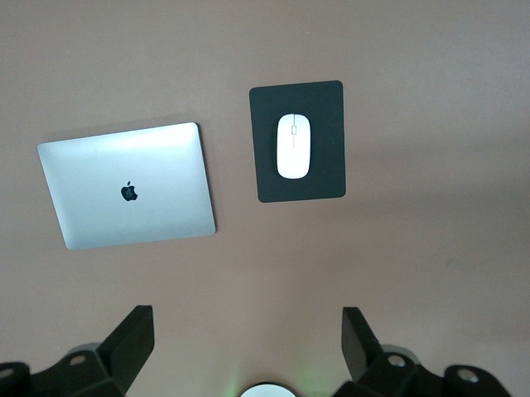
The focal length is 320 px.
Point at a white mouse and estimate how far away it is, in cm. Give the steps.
Pixel: (293, 153)
Edge pixels: (293, 114), (293, 178)
Size in pixels = 178 - 114 = 64 px
Actual size ~ 11.1 cm
Depth = focal length * actual size / size in pixels = 320 * 11.1 / 64 = 55.5 cm
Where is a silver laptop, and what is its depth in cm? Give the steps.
Pixel: (131, 186)
Edge pixels: (52, 199), (206, 177)
Size in pixels = sqrt((206 - 52)**2 + (199 - 177)**2) = 156 px
Actual size ~ 30.6 cm
Depth = focal length * actual size / size in pixels = 320 * 30.6 / 156 = 62.8 cm
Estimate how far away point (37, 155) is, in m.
0.600
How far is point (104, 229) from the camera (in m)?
0.625
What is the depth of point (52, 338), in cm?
69.5
